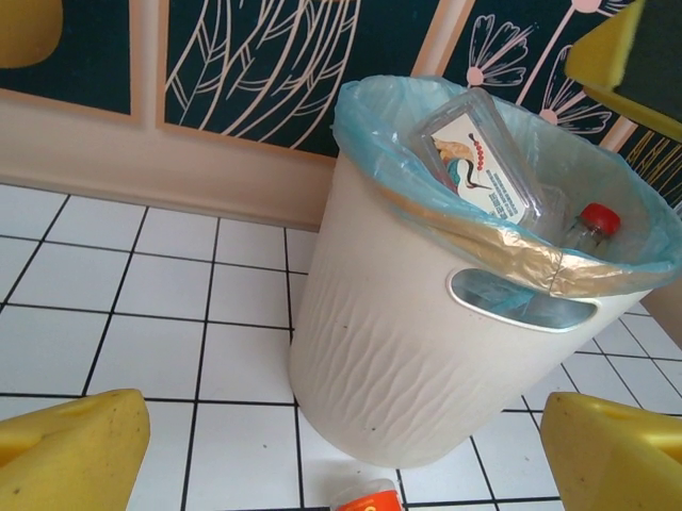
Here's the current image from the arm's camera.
Question: Judging by the camera view, is the printed label located at [482, 183] farther away than 10 inches from the gripper's fingertips, straight-line?
Answer: Nope

Question: Tell me whether the printed label located at [482, 183] is left or right of the red cap located at [595, 213] in the image.
Answer: left

